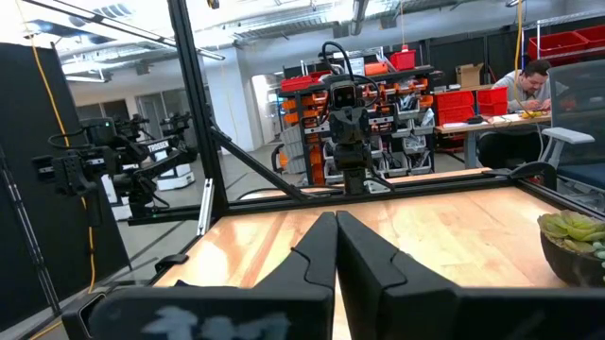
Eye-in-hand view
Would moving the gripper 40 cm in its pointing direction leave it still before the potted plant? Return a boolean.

false

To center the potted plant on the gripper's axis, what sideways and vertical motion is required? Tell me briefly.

Just 29.1 cm to the right and 13.2 cm down.

